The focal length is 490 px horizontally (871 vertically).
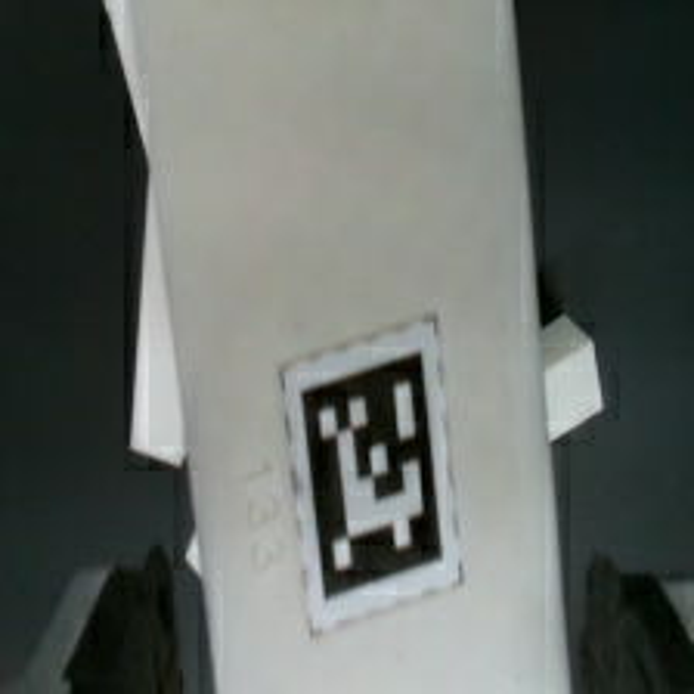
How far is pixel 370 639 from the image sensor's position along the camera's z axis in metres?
0.08

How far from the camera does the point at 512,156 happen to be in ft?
0.26

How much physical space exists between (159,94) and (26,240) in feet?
0.71

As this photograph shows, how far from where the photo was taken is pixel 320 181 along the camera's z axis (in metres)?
0.08

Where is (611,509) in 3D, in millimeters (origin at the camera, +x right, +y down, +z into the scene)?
(146, 53, 277)

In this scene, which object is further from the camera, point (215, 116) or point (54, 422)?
point (54, 422)

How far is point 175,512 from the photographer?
0.27 metres

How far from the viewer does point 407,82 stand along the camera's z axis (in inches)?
3.02

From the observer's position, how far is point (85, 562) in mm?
271

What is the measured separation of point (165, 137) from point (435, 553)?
0.06 m

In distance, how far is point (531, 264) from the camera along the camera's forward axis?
0.08 m

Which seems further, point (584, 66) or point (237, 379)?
point (584, 66)

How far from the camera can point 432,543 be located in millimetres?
81

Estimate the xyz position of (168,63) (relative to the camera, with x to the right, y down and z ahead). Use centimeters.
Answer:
(-2.8, -2.4, 7.5)

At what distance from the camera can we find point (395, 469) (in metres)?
0.08

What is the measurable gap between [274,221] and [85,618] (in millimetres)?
43

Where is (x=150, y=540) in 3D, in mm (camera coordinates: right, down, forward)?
(-111, 62, 270)

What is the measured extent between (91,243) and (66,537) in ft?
0.31

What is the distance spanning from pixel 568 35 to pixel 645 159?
5.5 centimetres

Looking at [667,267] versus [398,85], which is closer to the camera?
[398,85]
